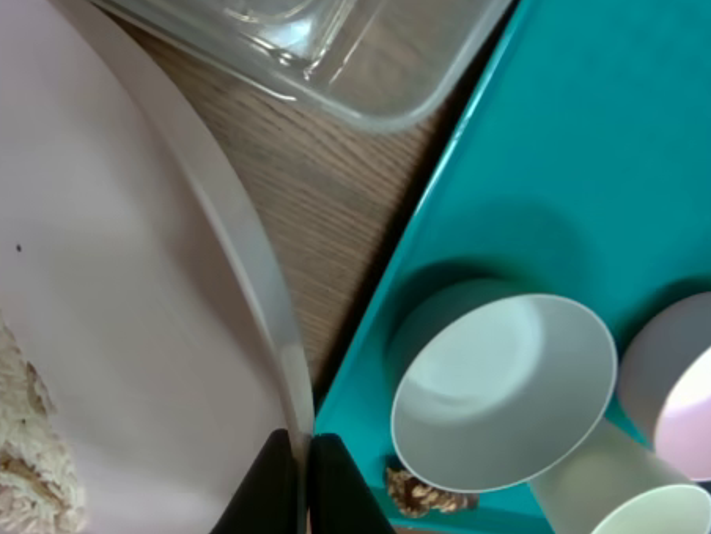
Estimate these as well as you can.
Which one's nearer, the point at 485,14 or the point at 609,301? point at 485,14
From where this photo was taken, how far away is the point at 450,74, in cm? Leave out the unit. 23.4
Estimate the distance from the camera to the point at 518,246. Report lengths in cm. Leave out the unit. 28.3
